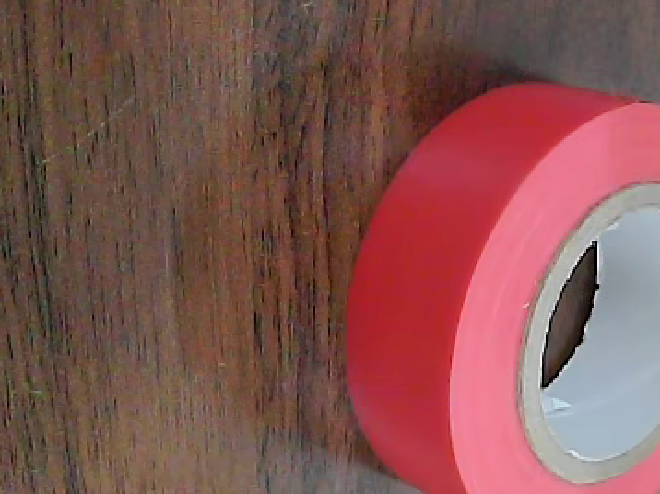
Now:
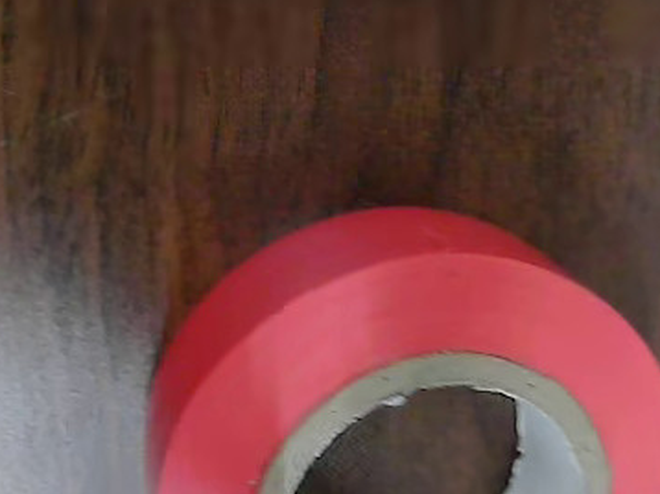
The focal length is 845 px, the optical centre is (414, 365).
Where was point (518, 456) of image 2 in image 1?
[598, 287]
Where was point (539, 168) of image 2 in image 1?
[608, 50]
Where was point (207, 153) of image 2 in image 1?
[407, 39]
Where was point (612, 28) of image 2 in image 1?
out of view
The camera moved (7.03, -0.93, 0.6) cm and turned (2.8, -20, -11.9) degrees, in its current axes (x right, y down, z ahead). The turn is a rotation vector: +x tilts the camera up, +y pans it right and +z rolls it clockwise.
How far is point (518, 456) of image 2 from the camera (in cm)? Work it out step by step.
Same point in image 1: (598, 287)
Lens distortion: small
With the camera's turn undone = (598, 287) rotated by (-2.8, 20, 11.9) degrees = (955, 399)
Shift in x = 955 - 518 = 437 px
Pixels from centre = 955 - 414 = 541 px
Depth = (focal length * move right - pixels from centre * move ahead) / shift = (845 * 7.03 - 541 * 0.6) / 437 = (5940.35 - 324.6) / 437 = 5615.75 / 437 = 12.9 cm
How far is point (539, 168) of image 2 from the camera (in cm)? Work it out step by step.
Same point in image 1: (608, 50)
Lens distortion: too large to triangulate
Depth ≈ 10.9 cm
